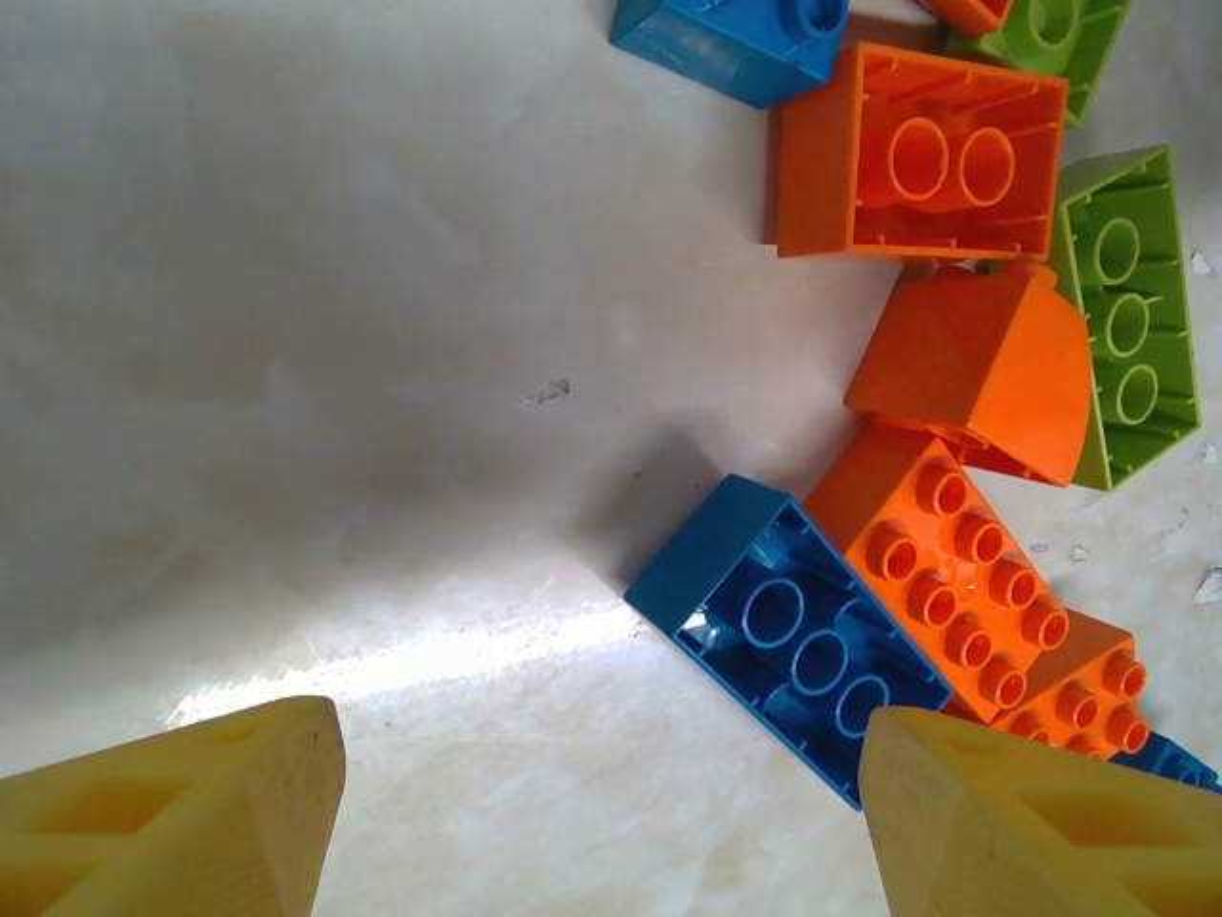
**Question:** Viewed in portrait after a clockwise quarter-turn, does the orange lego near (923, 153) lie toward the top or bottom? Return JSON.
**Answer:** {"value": "bottom"}

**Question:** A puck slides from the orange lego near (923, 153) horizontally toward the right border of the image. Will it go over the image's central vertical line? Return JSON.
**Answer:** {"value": "no"}

